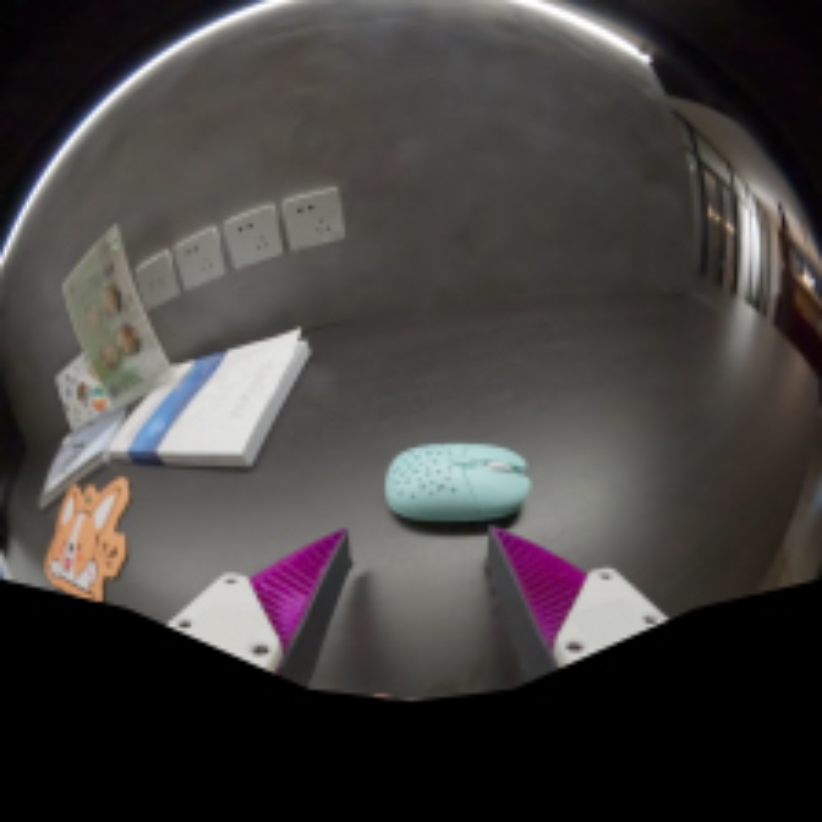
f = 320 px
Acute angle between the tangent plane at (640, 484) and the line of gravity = 90 degrees
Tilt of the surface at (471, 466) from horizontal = 6 degrees
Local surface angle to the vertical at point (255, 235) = 0 degrees
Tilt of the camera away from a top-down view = 52 degrees
